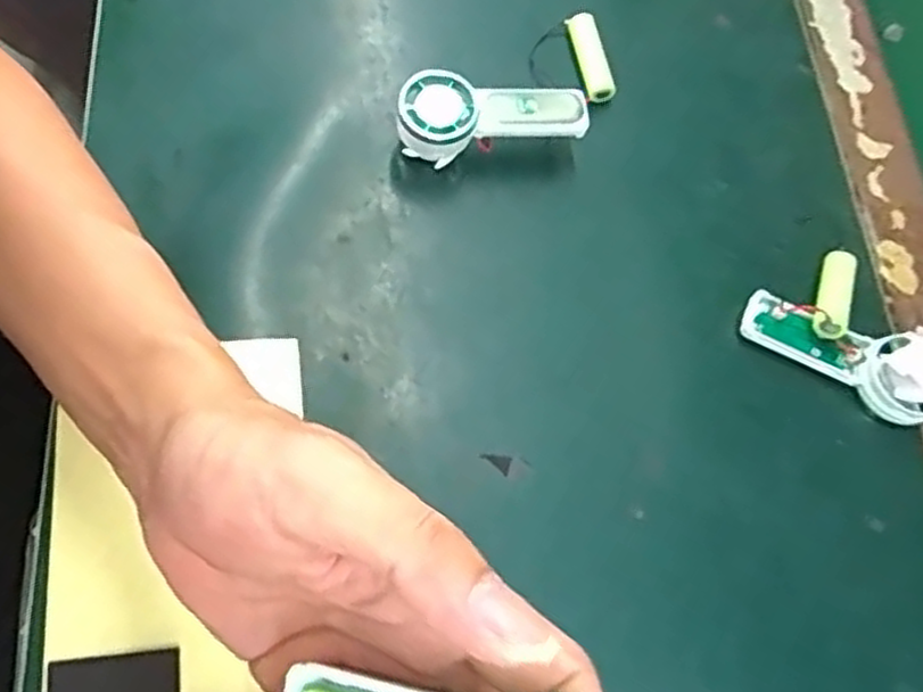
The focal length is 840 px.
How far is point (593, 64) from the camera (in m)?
0.459
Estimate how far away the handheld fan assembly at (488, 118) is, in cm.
43.1
